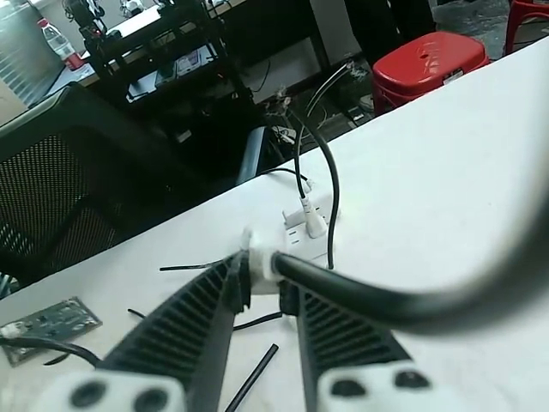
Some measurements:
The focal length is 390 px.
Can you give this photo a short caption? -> Gripper over a white table with cables
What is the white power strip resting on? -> The power strip is on the white table.
Is the red stool at (429, 64) at less than 200 cm from the camera? -> yep
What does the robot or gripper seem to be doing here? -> Handling a black cable
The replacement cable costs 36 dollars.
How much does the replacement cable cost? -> 36 dollars
